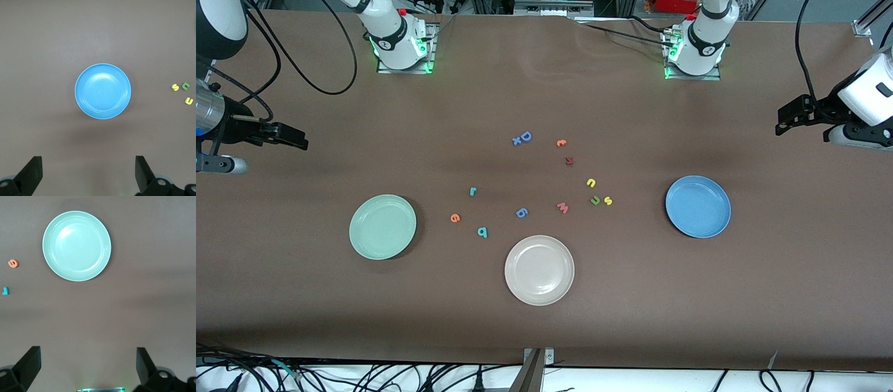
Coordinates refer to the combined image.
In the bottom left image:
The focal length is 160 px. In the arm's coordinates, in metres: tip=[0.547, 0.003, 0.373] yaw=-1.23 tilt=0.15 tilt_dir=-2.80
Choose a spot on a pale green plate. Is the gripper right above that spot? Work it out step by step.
Pale green plate: at (76, 245)
Going straight down, the gripper lands at: (96, 278)
Offset right in the image ≈ -0.056 m
Offset up in the image ≈ 0.103 m
Image right, in the arm's axes = (cos(yaw), sin(yaw)) = (cos(-1.23), sin(-1.23)) = (0.334, -0.942)
Image up, in the arm's axes = (-sin(yaw), cos(yaw)) = (0.942, 0.334)
Move = offset right × image right + offset up × image up = -0.056 × (0.334, -0.942) + 0.103 × (0.942, 0.334) = (0.078, 0.087) m
New position = tip + move = (0.547, 0.003) + (0.078, 0.087) = (0.625, 0.090) m
Length of the move = √(0.078² + 0.087²) = 0.117 m
Lined up (within 0.02 m)? 0.117 ≥ 0.02, so no
